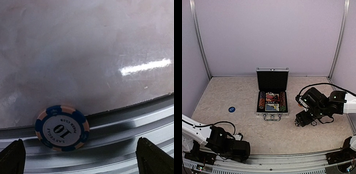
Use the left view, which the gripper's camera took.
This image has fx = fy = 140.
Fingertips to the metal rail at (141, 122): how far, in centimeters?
5.1 centimeters

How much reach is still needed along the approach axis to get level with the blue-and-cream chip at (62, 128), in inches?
0.3 inches

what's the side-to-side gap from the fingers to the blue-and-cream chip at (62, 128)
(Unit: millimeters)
13 millimeters to the left

